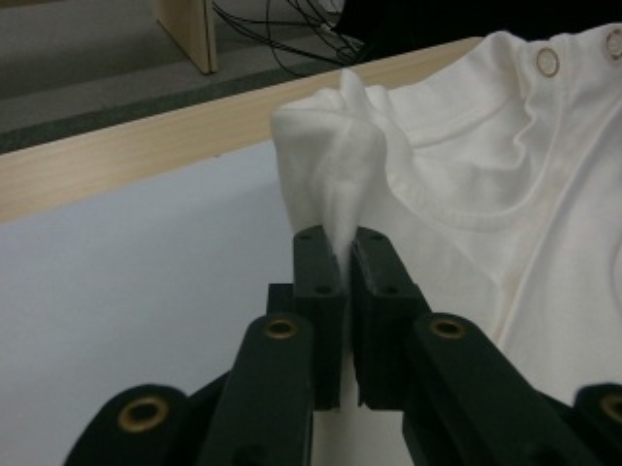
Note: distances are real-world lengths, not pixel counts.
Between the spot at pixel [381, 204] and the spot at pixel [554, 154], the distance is 9.5 centimetres.
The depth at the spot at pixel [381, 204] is 14.7 centimetres.
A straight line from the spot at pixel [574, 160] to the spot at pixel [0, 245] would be 29.8 centimetres long.
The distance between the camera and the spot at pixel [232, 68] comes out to 170.6 centimetres.
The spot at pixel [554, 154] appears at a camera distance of 18.6 centimetres.
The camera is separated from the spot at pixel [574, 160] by 18.6 centimetres.
